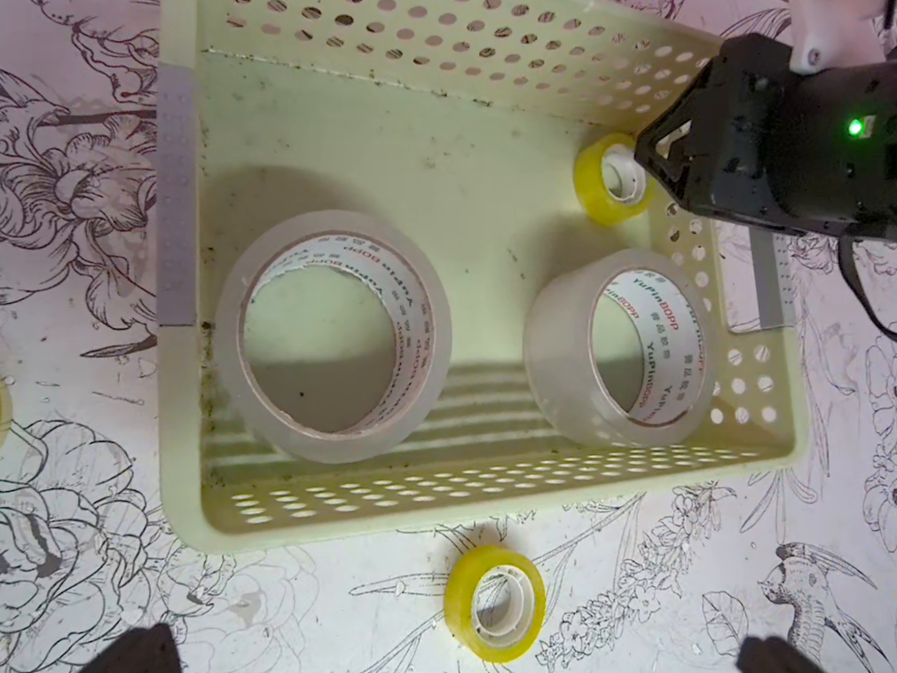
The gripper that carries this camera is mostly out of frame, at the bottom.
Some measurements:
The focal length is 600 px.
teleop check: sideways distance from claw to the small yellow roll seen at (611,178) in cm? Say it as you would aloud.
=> ten centimetres right
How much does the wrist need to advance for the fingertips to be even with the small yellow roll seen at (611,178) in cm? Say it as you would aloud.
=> thirty centimetres
